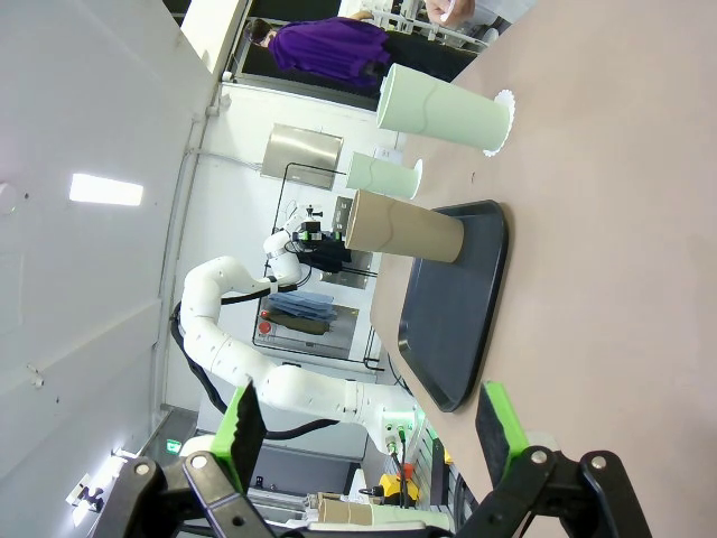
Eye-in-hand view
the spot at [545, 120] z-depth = 381 millimeters
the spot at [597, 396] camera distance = 247 millimeters
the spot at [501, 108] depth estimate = 469 millimeters
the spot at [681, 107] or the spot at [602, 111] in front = The spot at [681, 107]
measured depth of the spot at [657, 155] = 219 millimeters
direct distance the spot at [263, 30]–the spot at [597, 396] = 2718 millimeters
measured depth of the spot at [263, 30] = 2219 millimeters
